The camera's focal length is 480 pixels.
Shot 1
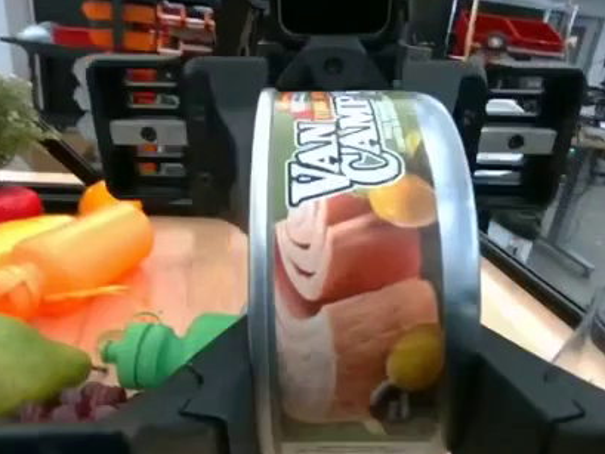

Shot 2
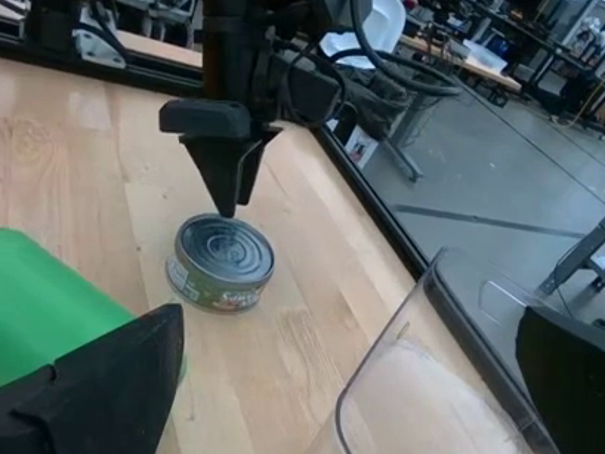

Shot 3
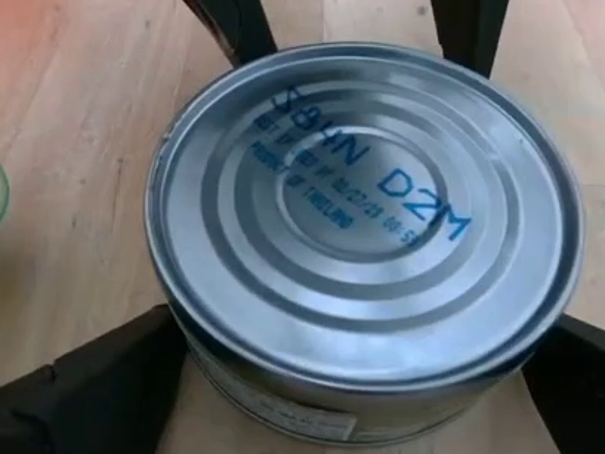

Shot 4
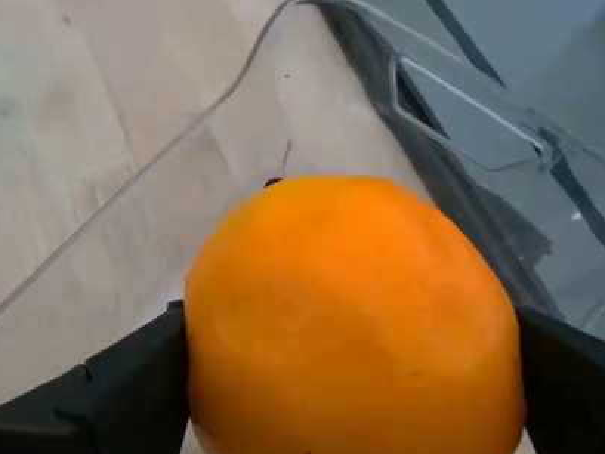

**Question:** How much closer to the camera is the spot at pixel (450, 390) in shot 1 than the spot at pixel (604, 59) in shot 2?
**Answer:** 478.5 cm

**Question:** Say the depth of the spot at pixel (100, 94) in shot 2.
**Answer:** Roughly 56.8 cm

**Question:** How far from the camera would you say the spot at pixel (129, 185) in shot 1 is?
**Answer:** Roughly 20.6 cm

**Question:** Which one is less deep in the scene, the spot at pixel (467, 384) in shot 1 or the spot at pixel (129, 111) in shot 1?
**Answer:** The spot at pixel (467, 384) in shot 1

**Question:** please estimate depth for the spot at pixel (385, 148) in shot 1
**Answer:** Roughly 8.9 cm

